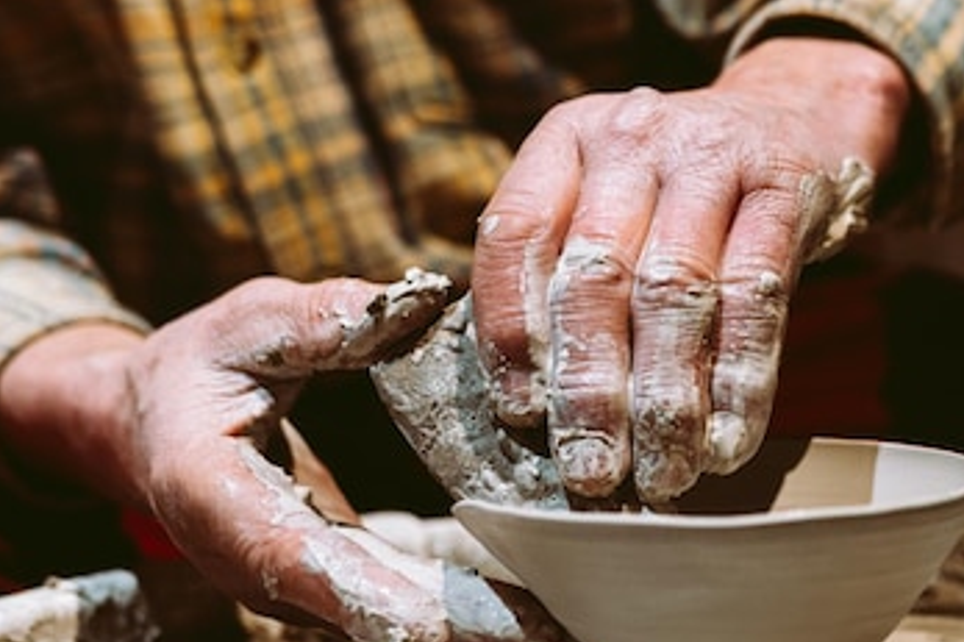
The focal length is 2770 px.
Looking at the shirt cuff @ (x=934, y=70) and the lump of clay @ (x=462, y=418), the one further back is the shirt cuff.
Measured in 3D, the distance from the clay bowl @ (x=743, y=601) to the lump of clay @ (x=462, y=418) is 0.09 meters.
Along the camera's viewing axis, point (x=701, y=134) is 0.69 meters out.
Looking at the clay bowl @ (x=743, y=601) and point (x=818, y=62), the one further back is point (x=818, y=62).
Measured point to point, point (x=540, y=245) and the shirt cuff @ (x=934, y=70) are 0.22 meters apart.
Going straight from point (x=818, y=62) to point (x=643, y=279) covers 0.19 meters.
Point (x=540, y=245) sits 0.66 meters from the camera.
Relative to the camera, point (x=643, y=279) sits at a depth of 0.65 meters.
